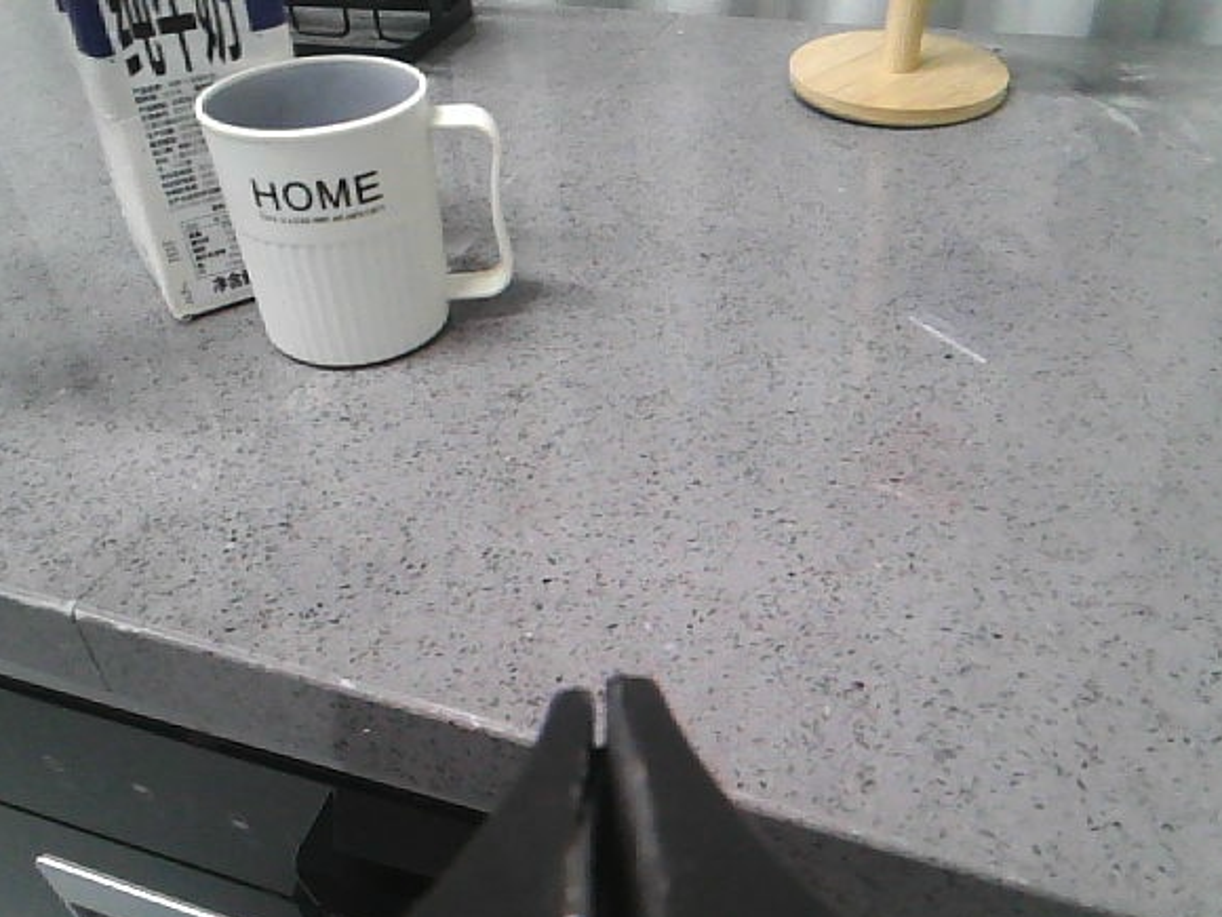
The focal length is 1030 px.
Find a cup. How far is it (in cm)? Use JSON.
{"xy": [319, 138], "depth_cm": 34.7}
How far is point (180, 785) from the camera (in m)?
0.415
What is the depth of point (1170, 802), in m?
0.250
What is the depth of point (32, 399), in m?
0.400
